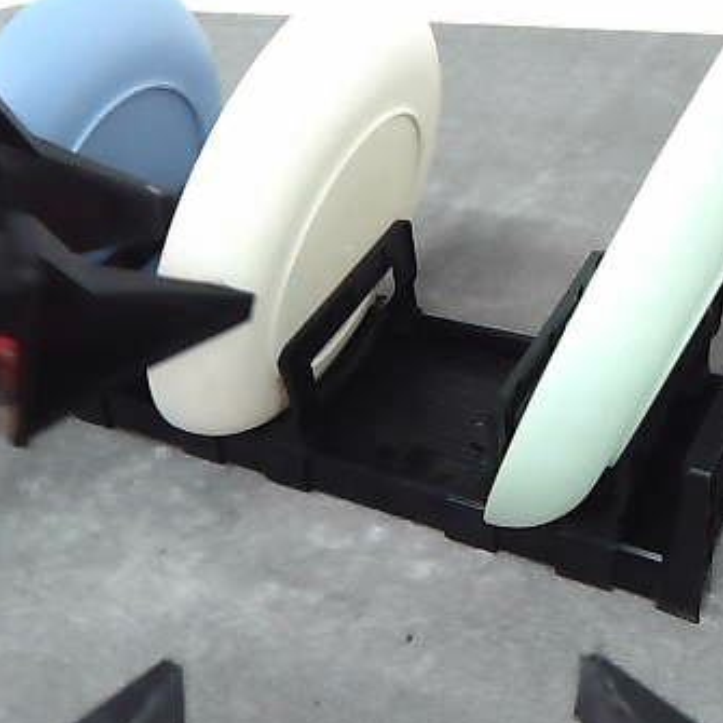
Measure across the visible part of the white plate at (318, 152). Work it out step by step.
Actual size ≈ 17.4 cm
Edge pixels: (179, 426), (395, 16)
Size in the image = √((395 - 179)² + (426 - 16)²) = 463 px
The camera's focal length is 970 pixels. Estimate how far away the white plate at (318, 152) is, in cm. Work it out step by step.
Distance from the camera = focal length × actual size / size in the image = 970 × 17.4 / 463 = 36.5 cm
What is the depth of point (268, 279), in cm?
35.3
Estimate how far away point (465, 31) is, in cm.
75.7
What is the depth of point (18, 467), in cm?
48.6
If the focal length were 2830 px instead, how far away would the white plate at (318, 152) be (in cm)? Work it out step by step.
Distance from the camera = focal length × actual size / size in the image = 2830 × 17.4 / 463 = 106.4 cm
